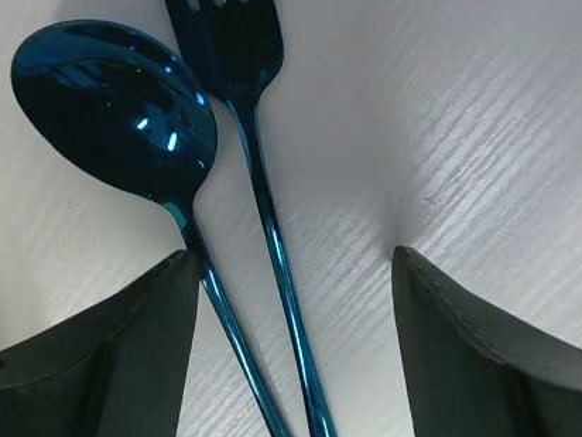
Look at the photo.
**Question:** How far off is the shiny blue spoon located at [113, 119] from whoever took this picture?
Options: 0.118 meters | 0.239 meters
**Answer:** 0.118 meters

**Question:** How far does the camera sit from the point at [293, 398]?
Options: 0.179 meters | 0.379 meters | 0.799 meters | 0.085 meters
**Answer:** 0.179 meters

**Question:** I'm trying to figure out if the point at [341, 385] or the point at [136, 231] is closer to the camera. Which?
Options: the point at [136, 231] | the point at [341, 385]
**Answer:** the point at [136, 231]

